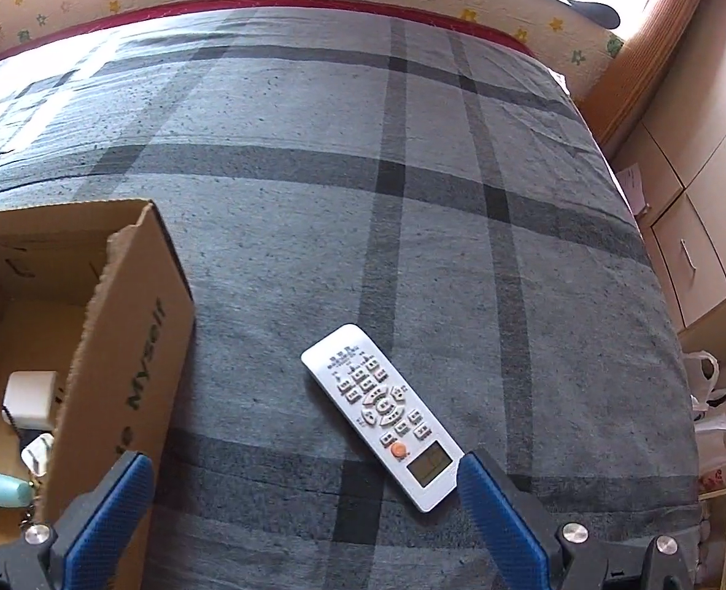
Would you say the spot at pixel column 617, row 234 sits under 92cm away from the camera? True or false?
true
Would you say the spot at pixel column 496, row 547 sits under 17cm away from the camera? True or false?
true
Would you say the spot at pixel column 407, row 466 sits under 10cm away from the camera? True or false?
false
Would you say the spot at pixel column 490, row 585 sits under 13cm away from the camera? True or false?
false
Would you say the spot at pixel column 491, row 496 sits under 4cm away from the camera? True or false?
false
